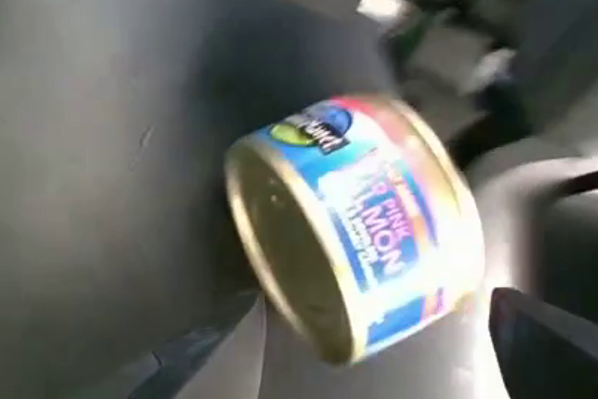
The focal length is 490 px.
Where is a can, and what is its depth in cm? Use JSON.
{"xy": [353, 225], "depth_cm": 12.0}
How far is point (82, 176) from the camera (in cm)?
16.4
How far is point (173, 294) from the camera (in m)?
0.17
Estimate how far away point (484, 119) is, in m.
0.17
